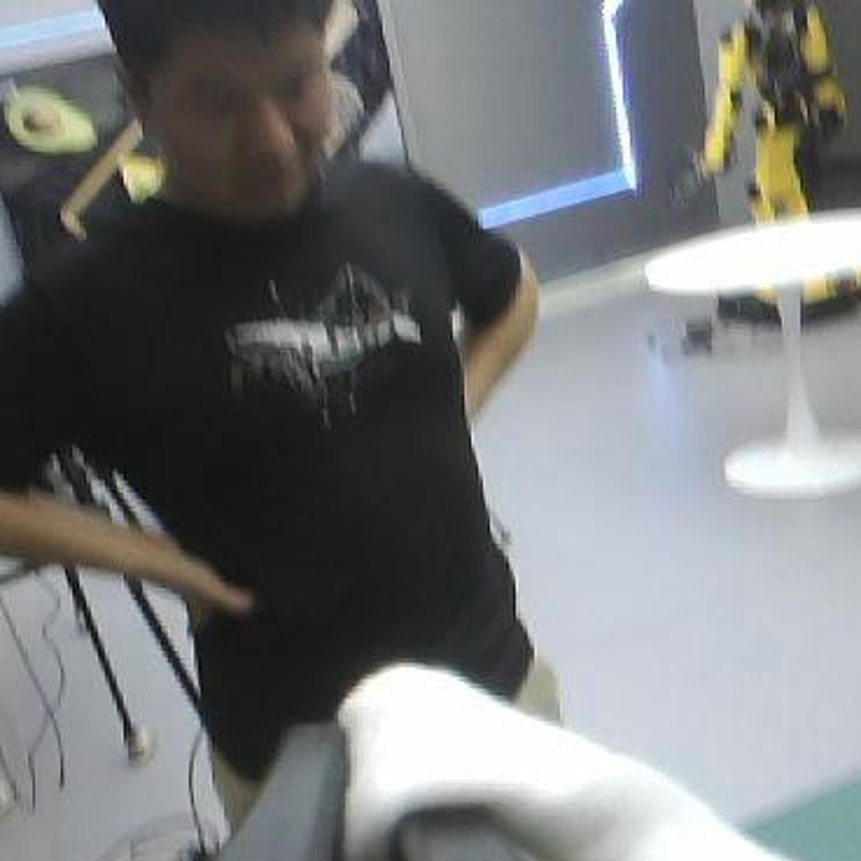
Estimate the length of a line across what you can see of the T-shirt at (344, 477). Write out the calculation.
Real size ≈ 59.1 cm
Edge pixels: (107, 234), (528, 665)
Size in the image = √((528 - 107)² + (665 - 234)²) = 602 px
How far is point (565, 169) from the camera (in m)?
4.645
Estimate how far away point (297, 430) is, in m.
0.985
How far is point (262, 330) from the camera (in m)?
0.959
